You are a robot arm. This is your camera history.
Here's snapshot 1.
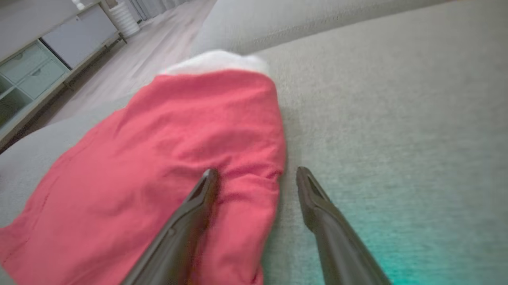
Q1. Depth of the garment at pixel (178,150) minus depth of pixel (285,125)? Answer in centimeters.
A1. -3.2

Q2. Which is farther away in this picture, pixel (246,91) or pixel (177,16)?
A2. pixel (177,16)

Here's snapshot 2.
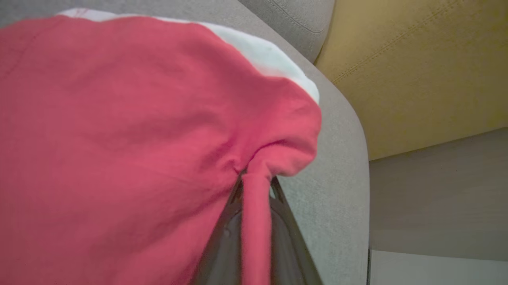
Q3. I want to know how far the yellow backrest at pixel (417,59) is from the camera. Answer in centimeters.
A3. 28.6

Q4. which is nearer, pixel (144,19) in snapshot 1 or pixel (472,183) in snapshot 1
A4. pixel (472,183) in snapshot 1

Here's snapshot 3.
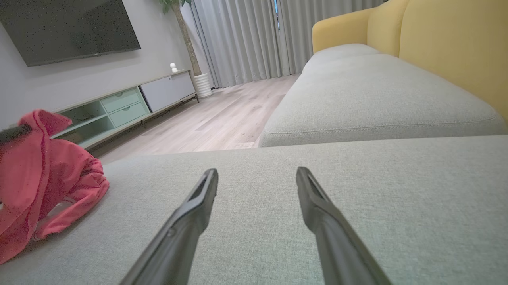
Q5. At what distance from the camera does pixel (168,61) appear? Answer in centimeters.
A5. 288.5

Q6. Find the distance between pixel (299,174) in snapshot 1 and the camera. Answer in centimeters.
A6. 10.2

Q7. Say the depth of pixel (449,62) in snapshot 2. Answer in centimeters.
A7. 27.0

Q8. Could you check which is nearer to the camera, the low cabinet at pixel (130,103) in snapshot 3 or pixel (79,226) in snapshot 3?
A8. pixel (79,226) in snapshot 3

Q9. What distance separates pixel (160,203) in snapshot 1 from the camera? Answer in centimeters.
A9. 9.5

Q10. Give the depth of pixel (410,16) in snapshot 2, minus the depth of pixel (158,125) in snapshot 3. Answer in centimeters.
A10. -206.4

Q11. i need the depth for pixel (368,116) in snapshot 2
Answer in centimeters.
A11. 39.6

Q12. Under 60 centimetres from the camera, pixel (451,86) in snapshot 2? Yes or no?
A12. Yes

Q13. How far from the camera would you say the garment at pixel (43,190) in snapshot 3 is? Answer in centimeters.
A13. 26.3

